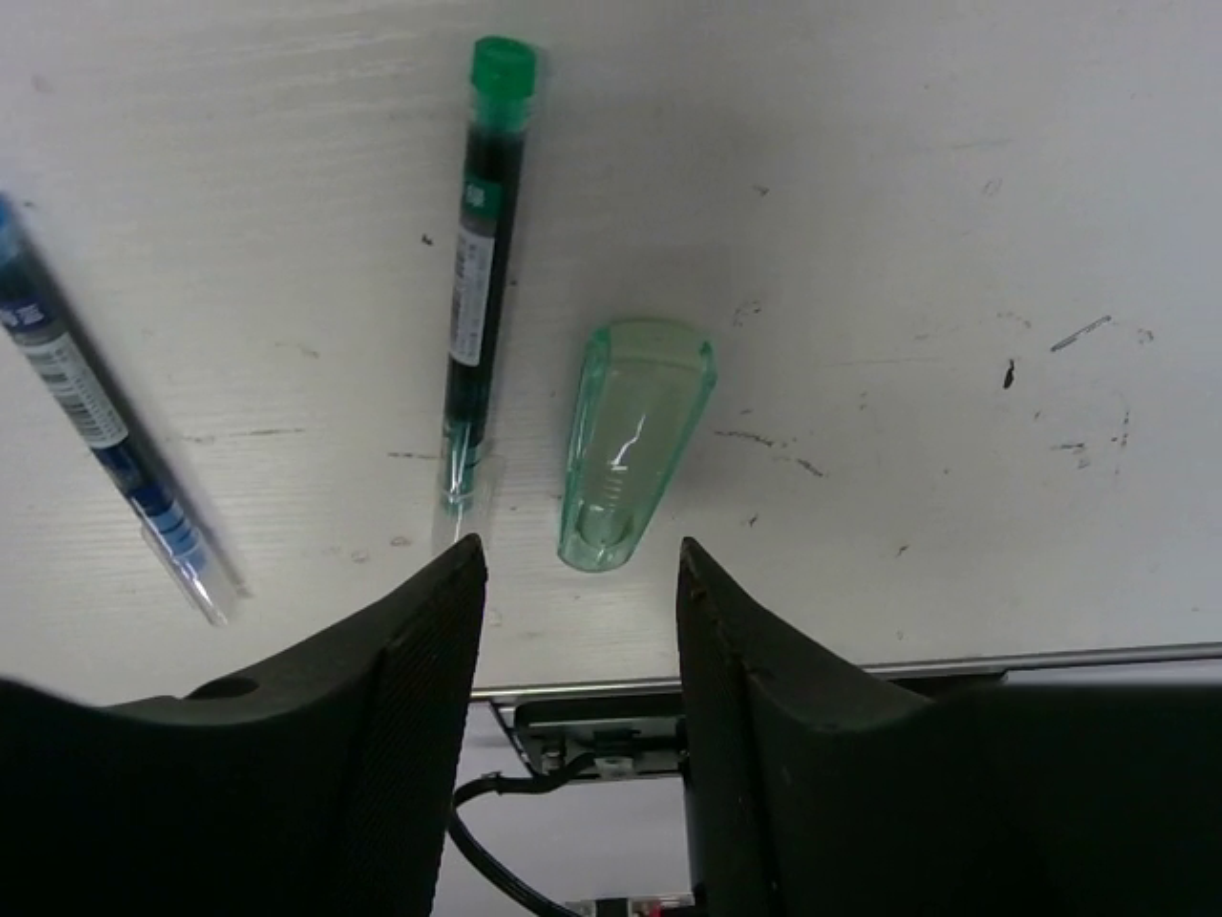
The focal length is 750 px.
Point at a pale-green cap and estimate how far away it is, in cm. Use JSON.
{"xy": [634, 444], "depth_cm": 16.3}
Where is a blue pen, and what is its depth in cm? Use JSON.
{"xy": [105, 449], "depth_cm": 16.6}
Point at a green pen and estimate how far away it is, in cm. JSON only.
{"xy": [478, 268], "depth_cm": 13.1}
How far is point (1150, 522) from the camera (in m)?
0.220
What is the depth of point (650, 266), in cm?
14.3
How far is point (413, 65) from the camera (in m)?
0.113
